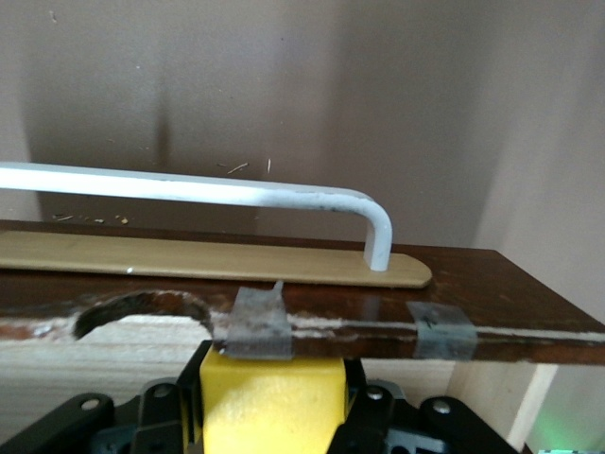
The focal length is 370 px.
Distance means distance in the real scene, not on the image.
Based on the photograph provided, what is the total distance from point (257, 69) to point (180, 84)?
0.183 ft

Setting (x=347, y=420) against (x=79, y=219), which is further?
(x=79, y=219)

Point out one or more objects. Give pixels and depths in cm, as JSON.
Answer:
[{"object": "yellow block", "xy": [272, 401], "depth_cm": 11.8}]

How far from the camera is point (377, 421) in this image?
0.333ft

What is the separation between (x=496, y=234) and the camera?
32.3cm

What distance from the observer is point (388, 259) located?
15.7 cm

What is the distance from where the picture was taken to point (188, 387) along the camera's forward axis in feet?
0.394

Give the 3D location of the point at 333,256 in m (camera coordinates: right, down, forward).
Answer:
(0.012, 0.012, 0.153)

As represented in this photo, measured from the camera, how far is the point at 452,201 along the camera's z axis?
1.008ft

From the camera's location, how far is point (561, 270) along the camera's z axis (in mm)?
344

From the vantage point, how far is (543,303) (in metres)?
0.143

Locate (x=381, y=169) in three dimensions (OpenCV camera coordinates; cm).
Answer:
(6.1, -4.7, 29.2)

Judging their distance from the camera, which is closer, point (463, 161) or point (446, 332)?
point (446, 332)

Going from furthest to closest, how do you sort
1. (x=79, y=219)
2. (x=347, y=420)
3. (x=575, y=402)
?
(x=575, y=402), (x=79, y=219), (x=347, y=420)

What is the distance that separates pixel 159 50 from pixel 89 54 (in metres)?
0.047

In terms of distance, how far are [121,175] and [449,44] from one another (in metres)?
0.240

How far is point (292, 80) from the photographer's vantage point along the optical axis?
261 millimetres

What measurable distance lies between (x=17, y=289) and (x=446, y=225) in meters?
0.294
